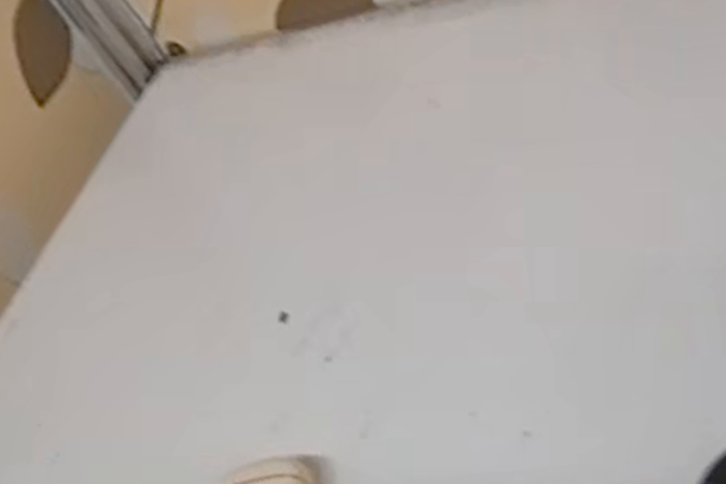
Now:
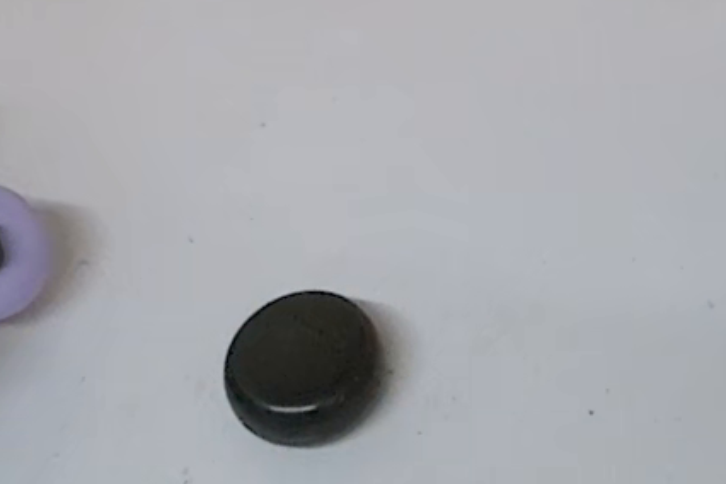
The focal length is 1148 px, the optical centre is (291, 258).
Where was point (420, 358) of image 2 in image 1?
out of view
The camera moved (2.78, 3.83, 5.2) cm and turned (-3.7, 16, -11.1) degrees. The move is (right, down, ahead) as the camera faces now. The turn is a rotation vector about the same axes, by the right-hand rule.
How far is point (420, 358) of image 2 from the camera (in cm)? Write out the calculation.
Same point in image 1: out of view, so can't triangulate
Estimated depth ≈ 35.3 cm
